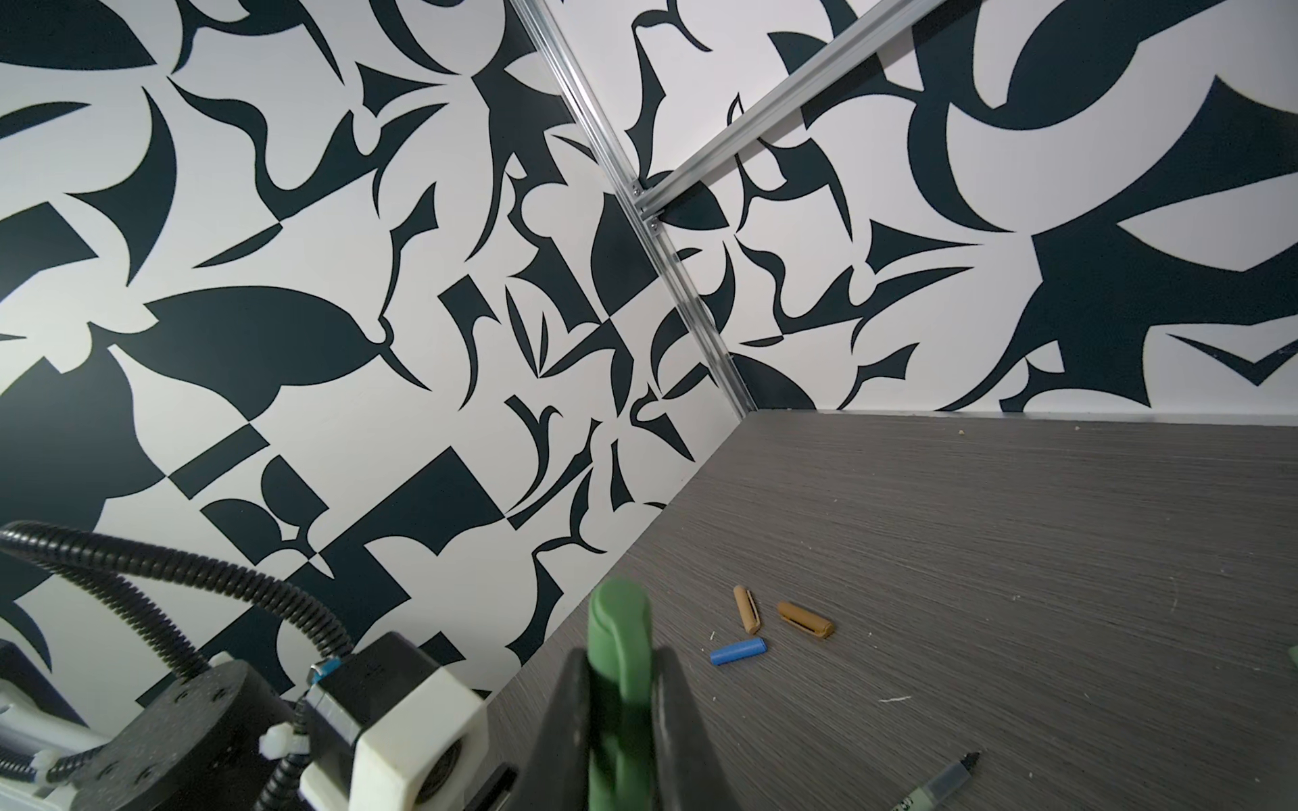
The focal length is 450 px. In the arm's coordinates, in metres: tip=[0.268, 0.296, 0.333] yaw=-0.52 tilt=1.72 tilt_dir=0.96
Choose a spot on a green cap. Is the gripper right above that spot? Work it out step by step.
Green cap: at (619, 654)
Spot straight below the gripper: (615, 669)
Error right in the picture ≈ 0.007 m
Error up in the picture ≈ -0.009 m, ignoring height (the point only appears above the landing spot because of the viewpoint)
Picture right, in the arm's axes = (cos(yaw), sin(yaw)) = (cos(-0.52), sin(-0.52)) = (0.868, -0.497)
Picture up, in the arm's axes = (-sin(yaw), cos(yaw)) = (0.497, 0.868)
Move = error right · picture right + error up · picture up = 0.007 · (0.868, -0.497) + (-0.009) · (0.497, 0.868) = (0.002, -0.011) m
Goal = tip + move = (0.268, 0.296) + (0.002, -0.011) = (0.270, 0.285) m
Length of the move = √(0.002² + (-0.011)²) = 0.011 m
Lined up (within 0.02 m)? 0.011 < 0.02, so yes
